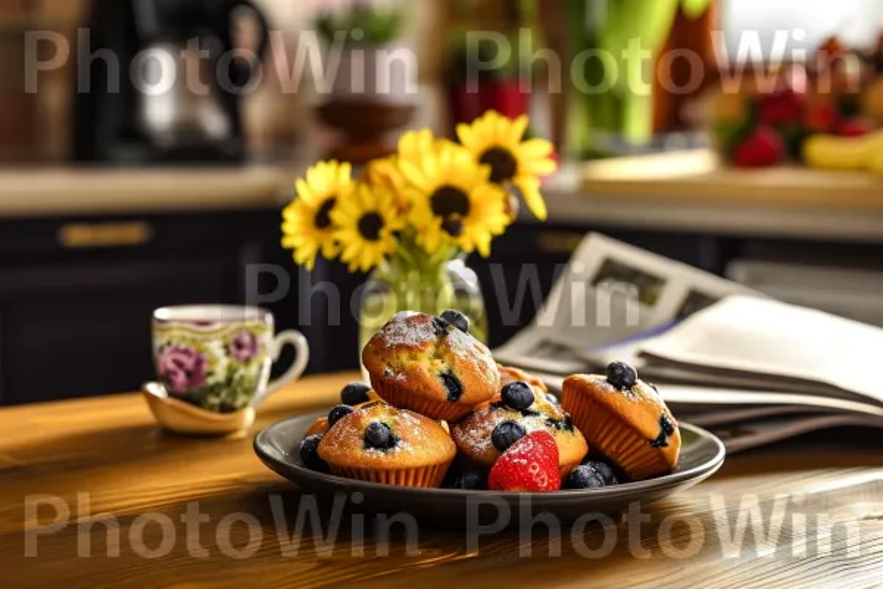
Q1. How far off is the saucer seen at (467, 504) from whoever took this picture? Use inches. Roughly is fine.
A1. 42 inches

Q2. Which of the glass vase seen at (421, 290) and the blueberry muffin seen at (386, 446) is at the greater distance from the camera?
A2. the glass vase

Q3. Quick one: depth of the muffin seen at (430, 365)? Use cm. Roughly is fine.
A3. 114 centimetres

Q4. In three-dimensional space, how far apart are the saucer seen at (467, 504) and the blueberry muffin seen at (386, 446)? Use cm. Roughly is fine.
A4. 5 centimetres

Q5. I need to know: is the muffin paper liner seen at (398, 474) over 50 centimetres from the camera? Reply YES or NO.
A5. YES

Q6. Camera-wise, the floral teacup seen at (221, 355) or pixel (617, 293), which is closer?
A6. the floral teacup seen at (221, 355)

